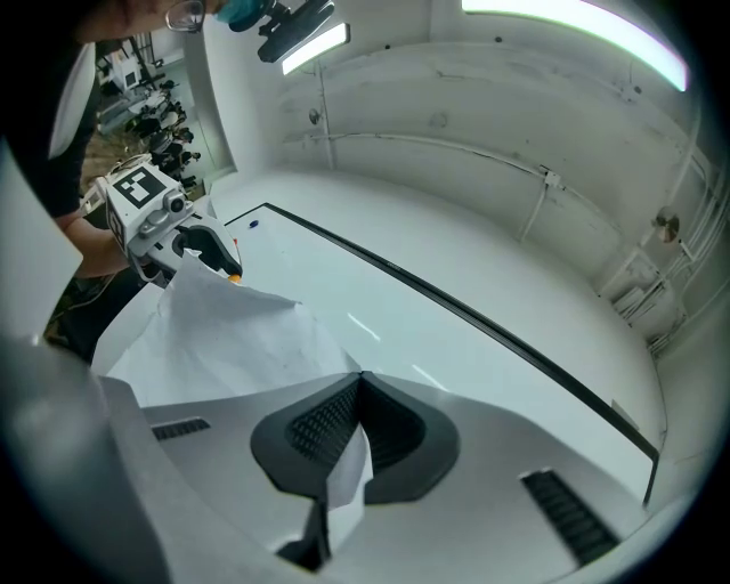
viewer distance to the point at (209,236) = 0.18 metres.
viewer distance to the point at (387,228) = 1.10 metres.
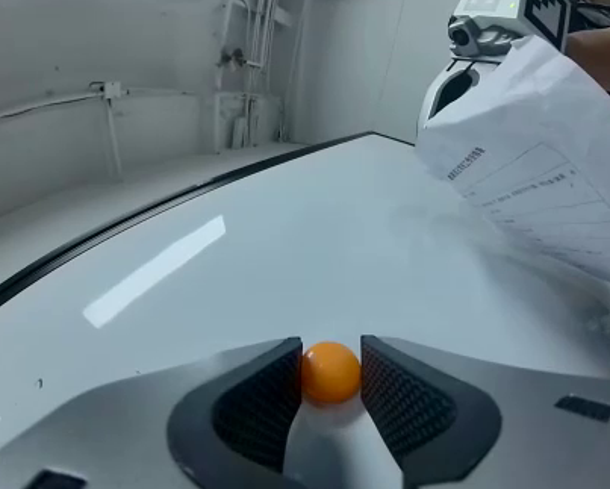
viewer distance to the point at (149,109) = 1.17 metres.
viewer distance to the point at (183,140) = 1.48 metres.
